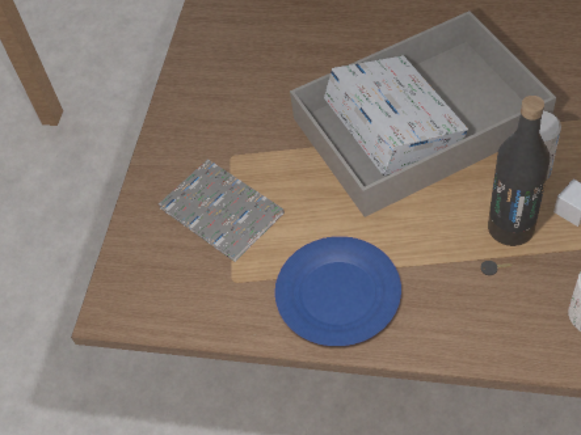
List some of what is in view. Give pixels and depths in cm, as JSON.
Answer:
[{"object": "block", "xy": [575, 202], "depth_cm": 141.8}, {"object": "box", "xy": [392, 112], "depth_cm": 149.1}, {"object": "bottle", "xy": [520, 178], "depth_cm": 129.2}, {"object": "book", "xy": [222, 210], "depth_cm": 152.0}]

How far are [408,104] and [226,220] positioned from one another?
1.213 feet

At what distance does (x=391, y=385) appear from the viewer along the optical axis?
2109 millimetres

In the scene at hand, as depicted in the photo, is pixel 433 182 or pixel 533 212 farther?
pixel 433 182

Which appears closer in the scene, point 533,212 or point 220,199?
point 533,212

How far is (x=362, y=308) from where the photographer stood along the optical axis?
1.394m

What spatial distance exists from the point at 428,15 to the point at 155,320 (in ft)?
2.707

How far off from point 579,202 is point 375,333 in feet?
1.287

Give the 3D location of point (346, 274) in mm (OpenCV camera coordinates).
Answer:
(91, 92, 1432)

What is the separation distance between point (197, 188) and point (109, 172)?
1083 millimetres

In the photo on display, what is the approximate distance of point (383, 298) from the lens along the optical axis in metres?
1.394

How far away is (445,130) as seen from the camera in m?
1.484

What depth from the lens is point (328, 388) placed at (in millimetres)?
2121

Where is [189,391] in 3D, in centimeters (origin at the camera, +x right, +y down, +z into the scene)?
(-24.3, 41.8, 215.3)

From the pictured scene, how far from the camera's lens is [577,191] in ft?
4.687

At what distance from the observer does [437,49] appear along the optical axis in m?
1.679

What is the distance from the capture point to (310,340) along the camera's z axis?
4.460 feet
